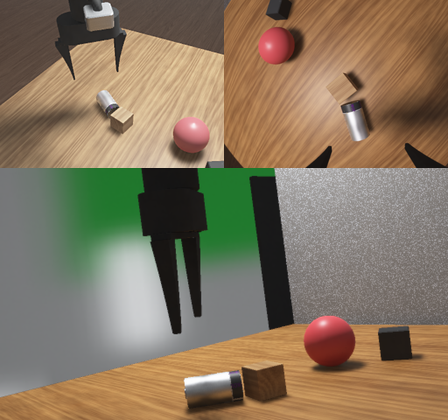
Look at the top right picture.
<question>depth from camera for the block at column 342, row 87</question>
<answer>215 millimeters</answer>
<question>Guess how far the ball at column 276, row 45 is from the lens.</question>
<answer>210 millimeters</answer>
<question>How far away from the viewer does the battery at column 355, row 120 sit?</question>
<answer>214 millimeters</answer>
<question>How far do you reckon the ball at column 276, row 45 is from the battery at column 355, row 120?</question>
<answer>170 millimeters</answer>
